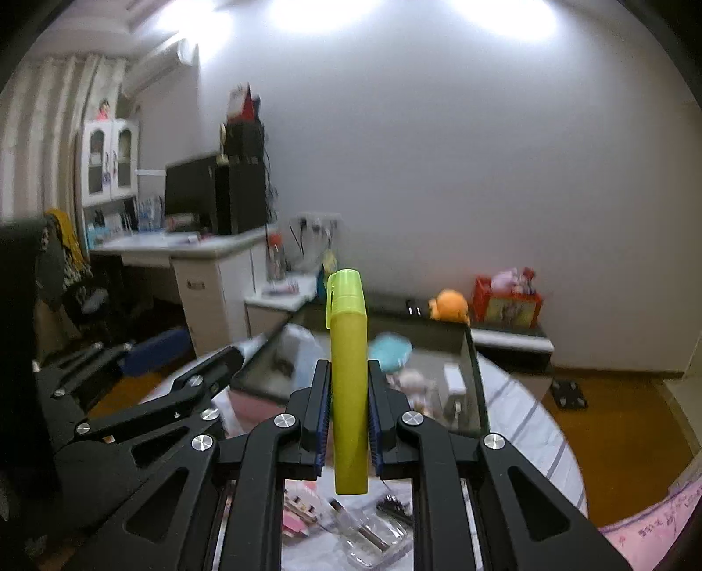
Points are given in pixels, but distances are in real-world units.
1. Tell me how far it is between point <172, 202> and point <464, 193>. Roughly is fine. Tell me briefly.
Just about 1691 mm.
2. I'm trying to tell which is farther from the camera, point <506, 337> or point <310, 360>. Answer in a sentence.
That would be point <506, 337>.
3. How far is point <403, 512> to point <506, 337>? Roughly is fine. Tell me briefly.
Straight line: 1051 mm.
4. Camera distance of point <429, 424>? Roughly is fine. Tell me briefly.
Around 74 mm.
5. Check which of point <464, 193> and point <403, 512> is farther from the camera. Tell me briefly.
Point <464, 193>, I'd say.
6. How much distance separates the camera from point <172, 202>? Roughly is fine. Tell me briefly.
Around 1380 mm.
7. Where along the depth axis is point <501, 342>, counting from the camera? Roughly is fine. Tell me briefly.
Roughly 976 mm.
